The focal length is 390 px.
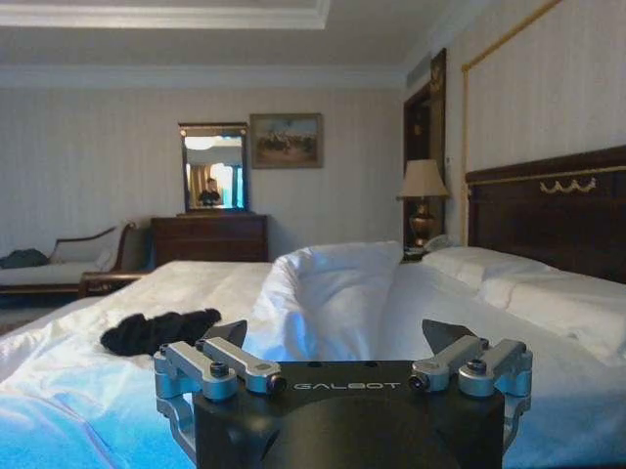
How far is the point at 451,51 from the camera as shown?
3.081 meters

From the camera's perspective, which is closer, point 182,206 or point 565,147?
point 565,147

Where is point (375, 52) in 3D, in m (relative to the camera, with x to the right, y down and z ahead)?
(0.612, -1.886, 3.868)

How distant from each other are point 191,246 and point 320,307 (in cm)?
302.4

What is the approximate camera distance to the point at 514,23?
222.7 cm

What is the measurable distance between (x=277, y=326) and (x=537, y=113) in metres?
1.983

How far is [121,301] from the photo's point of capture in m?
1.536

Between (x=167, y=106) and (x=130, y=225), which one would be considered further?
(x=167, y=106)

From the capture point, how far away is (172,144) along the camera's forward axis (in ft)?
13.874

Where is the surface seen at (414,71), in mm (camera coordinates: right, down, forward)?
(1036, -1739, 3983)

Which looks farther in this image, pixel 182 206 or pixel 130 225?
pixel 182 206

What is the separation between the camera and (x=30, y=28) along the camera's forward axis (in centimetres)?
317.7

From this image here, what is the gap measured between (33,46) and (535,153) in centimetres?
424.5

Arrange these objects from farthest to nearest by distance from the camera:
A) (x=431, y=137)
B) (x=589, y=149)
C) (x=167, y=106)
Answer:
(x=167, y=106) → (x=431, y=137) → (x=589, y=149)

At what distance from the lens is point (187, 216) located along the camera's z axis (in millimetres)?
3919

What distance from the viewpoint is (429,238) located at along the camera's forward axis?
3201mm

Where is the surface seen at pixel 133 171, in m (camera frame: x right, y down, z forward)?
(-1.991, -0.746, 4.229)

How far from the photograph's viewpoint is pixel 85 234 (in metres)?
4.257

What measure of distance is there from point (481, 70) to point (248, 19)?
6.322 ft

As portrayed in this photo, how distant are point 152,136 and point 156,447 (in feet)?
13.245

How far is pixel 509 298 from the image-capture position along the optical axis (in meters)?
1.467

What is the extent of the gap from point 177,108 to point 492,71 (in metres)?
3.177

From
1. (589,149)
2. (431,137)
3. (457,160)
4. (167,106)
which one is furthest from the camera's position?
(167,106)
